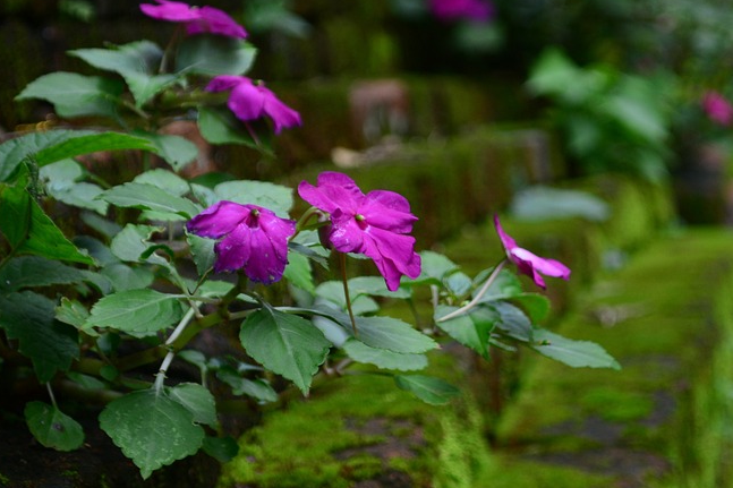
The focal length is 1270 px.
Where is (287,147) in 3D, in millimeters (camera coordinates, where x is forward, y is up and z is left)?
(2177, 166, 136)

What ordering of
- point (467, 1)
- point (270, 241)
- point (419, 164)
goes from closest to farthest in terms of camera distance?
point (270, 241) → point (419, 164) → point (467, 1)

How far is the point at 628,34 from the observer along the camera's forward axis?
12.9 ft

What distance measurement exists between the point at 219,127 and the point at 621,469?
2.50ft

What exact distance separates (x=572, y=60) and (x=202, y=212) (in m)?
2.92

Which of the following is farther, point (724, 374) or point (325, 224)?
point (724, 374)

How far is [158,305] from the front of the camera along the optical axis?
1.09 metres

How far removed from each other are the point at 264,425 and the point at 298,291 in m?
0.30

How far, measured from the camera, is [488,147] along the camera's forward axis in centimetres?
281

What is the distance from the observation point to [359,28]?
319cm

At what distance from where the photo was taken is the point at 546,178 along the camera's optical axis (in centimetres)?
324

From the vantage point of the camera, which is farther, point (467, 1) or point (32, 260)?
point (467, 1)

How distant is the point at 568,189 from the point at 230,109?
185cm

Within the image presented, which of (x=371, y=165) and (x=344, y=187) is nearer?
(x=344, y=187)

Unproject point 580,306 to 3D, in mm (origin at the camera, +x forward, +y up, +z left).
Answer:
(2562, -126, -434)

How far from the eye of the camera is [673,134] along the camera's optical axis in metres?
4.24

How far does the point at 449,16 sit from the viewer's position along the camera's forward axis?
3411 mm

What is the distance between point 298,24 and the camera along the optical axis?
2.55 meters

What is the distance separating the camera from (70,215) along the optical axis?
1378 millimetres

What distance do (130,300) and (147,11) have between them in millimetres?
380

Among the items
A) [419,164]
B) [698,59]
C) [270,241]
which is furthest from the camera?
[698,59]

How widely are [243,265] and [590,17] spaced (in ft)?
9.86

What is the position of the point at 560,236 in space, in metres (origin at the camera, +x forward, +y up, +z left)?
(2.49, 0.02, -0.38)
